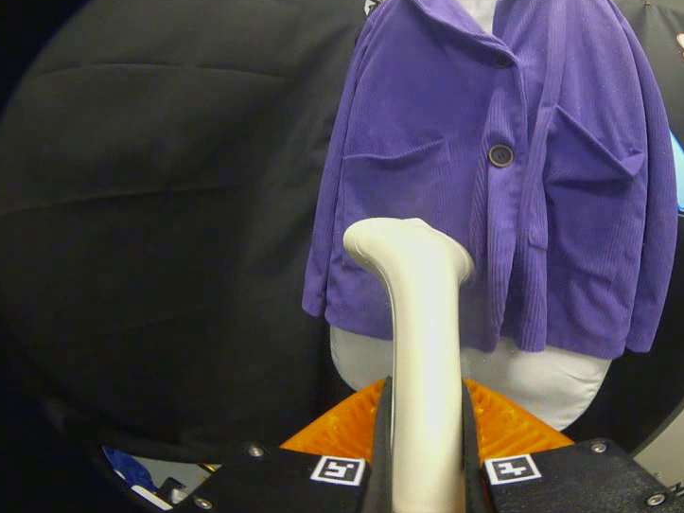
Could you estimate how far the purple corduroy jacket at (497, 170) is from the camera? Tell me briefly.
Answer: Depth: 219 millimeters.
Is it the case that the cream garment steamer at (424, 349) is closer to the camera than pixel (323, 369)?
Answer: Yes
What's the distance to pixel (425, 75) from the camera position? Tell me briefly.
Answer: Looks like 269 millimeters.
Which lies at the greater depth: pixel (241, 390) or pixel (475, 206)? Answer in a sentence.
Answer: It's pixel (241, 390).
Camera-to-pixel (333, 104) range? Tell me briefly.
Answer: Close to 922 millimeters.
